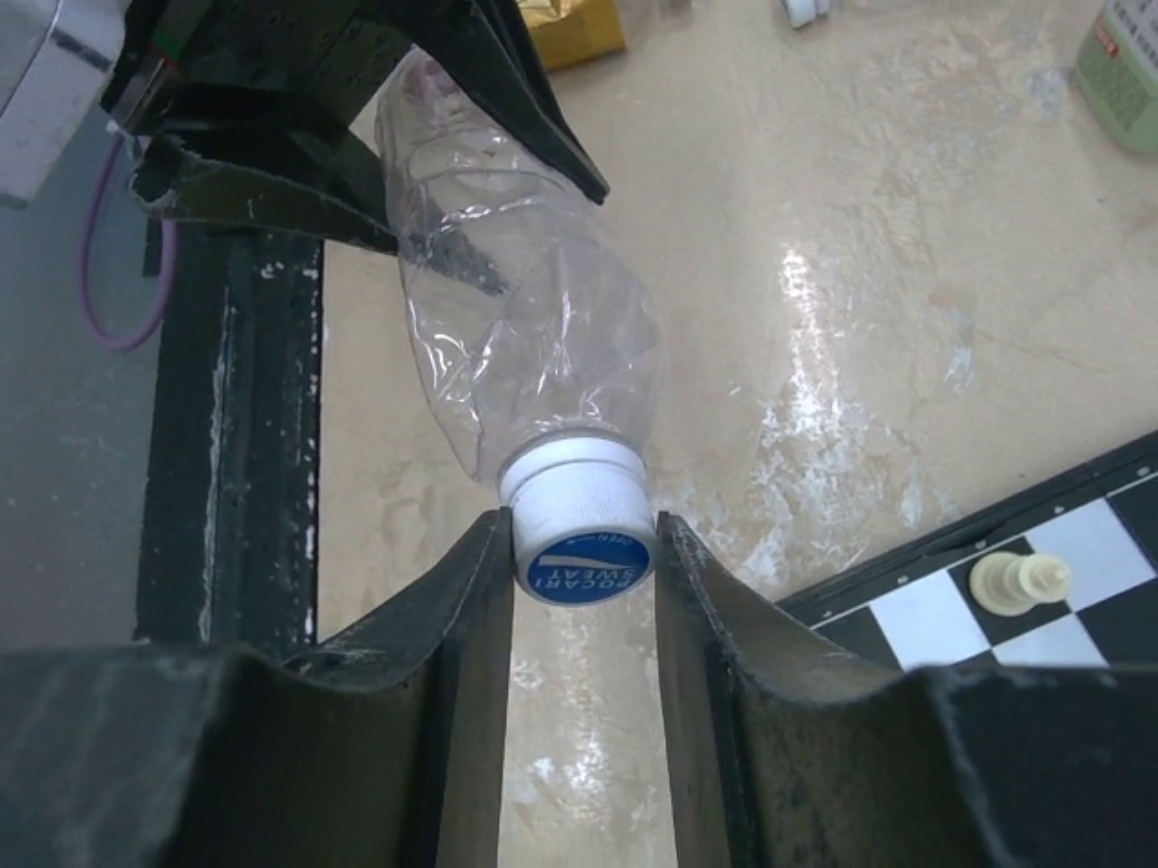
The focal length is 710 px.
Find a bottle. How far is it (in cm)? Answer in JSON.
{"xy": [536, 344], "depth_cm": 15.8}
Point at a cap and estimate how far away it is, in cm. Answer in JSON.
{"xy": [572, 492], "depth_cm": 13.6}
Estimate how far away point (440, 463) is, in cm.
39.1
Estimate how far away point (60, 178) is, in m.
0.505
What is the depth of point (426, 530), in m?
0.383
